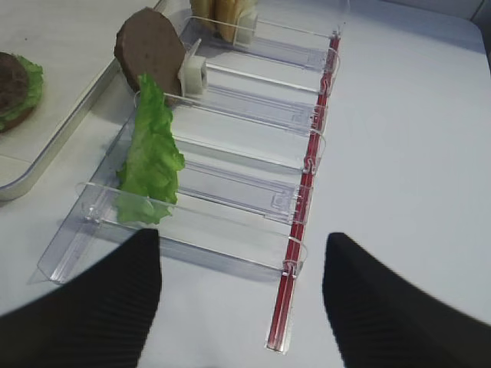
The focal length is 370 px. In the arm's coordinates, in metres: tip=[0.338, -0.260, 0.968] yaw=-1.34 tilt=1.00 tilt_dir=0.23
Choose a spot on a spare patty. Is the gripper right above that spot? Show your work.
Spare patty: pixel (149, 47)
Spot straight below the gripper: (243, 352)
Gap right in the picture ≈ -0.088 m
Gap up in the picture ≈ 0.249 m
Picture right, in the arm's axes = (cos(yaw), sin(yaw)) = (cos(-1.34), sin(-1.34)) = (0.229, -0.973)
Picture up, in the arm's axes = (-sin(yaw), cos(yaw)) = (0.973, 0.229)
Move = gap right * picture right + gap up * picture up = -0.088 * (0.229, -0.973) + 0.249 * (0.973, 0.229) = (0.222, 0.143) m
Target = tip + move = (0.338, -0.260) + (0.222, 0.143) = (0.560, -0.117) m
Length of the move = sqrt(0.222^2 + 0.143^2) = 0.264 m
Lined up (within 0.02 m)? 0.264 >= 0.02, so no
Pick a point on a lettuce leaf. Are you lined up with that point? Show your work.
Lettuce leaf: pixel (151, 153)
Spot straight below the gripper: (243, 352)
Gap right in the picture ≈ -0.066 m
Gap up in the picture ≈ 0.117 m
Picture right, in the arm's axes = (cos(yaw), sin(yaw)) = (cos(-1.34), sin(-1.34)) = (0.229, -0.973)
Picture up, in the arm's axes = (-sin(yaw), cos(yaw)) = (0.973, 0.229)
Move = gap right * picture right + gap up * picture up = -0.066 * (0.229, -0.973) + 0.117 * (0.973, 0.229) = (0.099, 0.091) m
Target = tip + move = (0.338, -0.260) + (0.099, 0.091) = (0.437, -0.169) m
Length of the move = sqrt(0.099^2 + 0.091^2) = 0.134 m
Lined up (within 0.02 m)? 0.134 >= 0.02, so no
